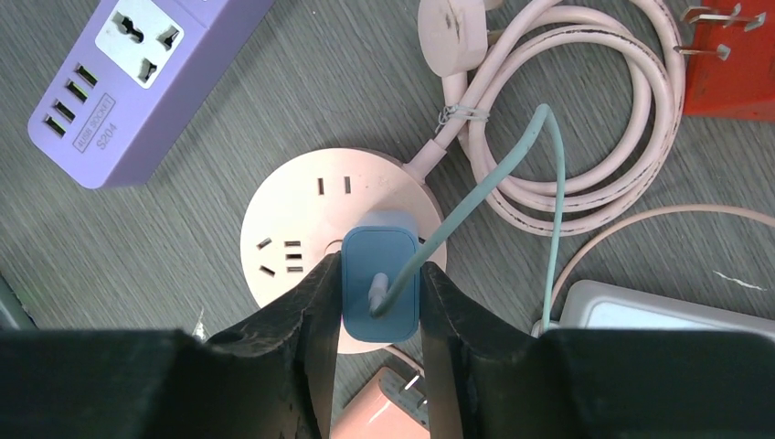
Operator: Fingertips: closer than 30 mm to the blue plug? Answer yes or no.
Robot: yes
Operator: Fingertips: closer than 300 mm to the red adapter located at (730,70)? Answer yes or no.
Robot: yes
